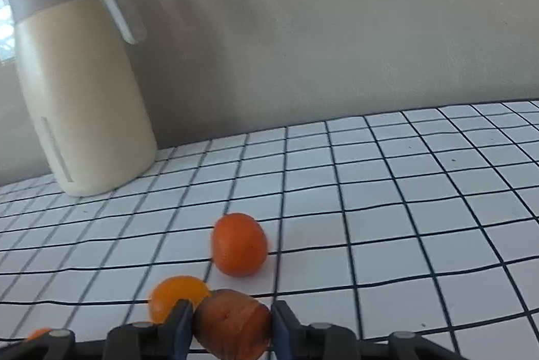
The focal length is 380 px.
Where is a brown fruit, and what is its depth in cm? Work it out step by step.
Pixel: (231, 325)
Edge pixels: (200, 304), (266, 348)
Span in pixels = sqrt((266 - 200)**2 + (348 - 304)**2) = 79 px
Real span ~ 2.8 cm
Distance from the camera = focal length * real span / span in pixels = 380 * 2.8 / 79 = 13.5 cm
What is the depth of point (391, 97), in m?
0.439
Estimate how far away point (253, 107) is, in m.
0.478
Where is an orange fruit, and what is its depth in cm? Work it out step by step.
Pixel: (239, 239)
Edge pixels: (239, 212), (239, 277)
Span in pixels = 277 - 212 = 65 px
Real span ~ 3.9 cm
Distance from the camera = focal length * real span / span in pixels = 380 * 3.9 / 65 = 22.8 cm
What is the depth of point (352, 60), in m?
0.425
